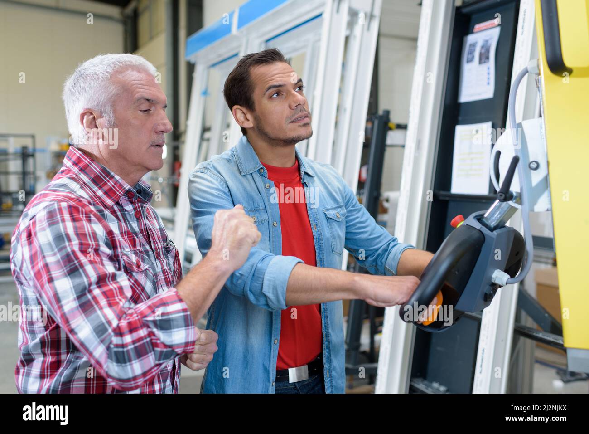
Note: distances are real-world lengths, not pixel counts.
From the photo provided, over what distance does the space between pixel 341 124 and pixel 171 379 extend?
206 centimetres

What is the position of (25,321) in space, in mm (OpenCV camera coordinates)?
(-574, 223, 1012)

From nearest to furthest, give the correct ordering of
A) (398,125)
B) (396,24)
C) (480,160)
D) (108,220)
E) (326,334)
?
(108,220) < (326,334) < (480,160) < (398,125) < (396,24)

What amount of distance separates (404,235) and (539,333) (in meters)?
0.72

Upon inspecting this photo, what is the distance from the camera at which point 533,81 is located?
1.85 m

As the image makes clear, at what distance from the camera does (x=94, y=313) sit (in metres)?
0.89

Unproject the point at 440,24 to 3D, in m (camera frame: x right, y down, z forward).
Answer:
(0.69, -0.90, 2.23)

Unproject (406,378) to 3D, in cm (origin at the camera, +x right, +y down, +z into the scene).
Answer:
(56, 82, 239)

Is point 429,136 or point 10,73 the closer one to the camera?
point 429,136

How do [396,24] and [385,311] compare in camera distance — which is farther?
[396,24]

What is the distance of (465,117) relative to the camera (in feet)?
7.60

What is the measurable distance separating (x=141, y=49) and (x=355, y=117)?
927 cm

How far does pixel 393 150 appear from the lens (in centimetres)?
641

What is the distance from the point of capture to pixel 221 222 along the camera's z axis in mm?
1074

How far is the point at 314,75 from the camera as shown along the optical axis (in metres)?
3.79

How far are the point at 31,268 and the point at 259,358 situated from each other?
668 mm

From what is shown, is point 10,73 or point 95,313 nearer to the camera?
point 95,313

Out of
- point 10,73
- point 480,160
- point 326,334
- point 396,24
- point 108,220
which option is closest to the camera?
point 108,220

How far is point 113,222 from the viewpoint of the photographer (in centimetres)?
109

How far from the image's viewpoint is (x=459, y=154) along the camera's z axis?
2303 mm

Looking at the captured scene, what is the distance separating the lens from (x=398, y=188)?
6.39 metres

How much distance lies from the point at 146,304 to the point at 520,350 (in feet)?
7.97

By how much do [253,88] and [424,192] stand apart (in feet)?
3.83
